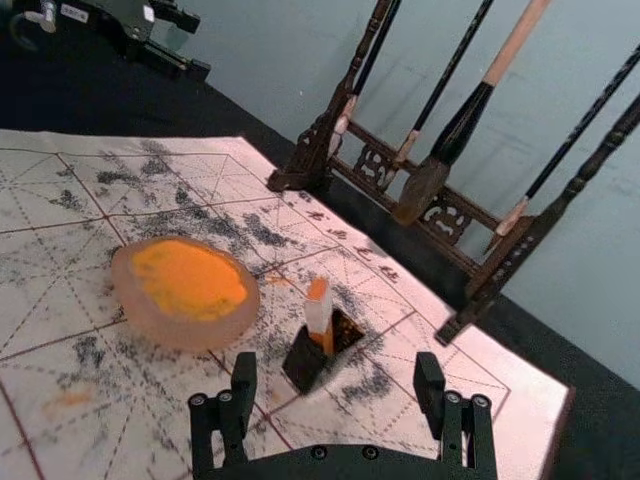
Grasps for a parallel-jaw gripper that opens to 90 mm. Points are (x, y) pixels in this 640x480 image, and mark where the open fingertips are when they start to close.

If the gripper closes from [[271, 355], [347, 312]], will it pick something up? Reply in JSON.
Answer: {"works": true}

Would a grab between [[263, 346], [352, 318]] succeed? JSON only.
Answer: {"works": true}

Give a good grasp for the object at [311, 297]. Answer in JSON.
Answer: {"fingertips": [[273, 286], [365, 349]]}

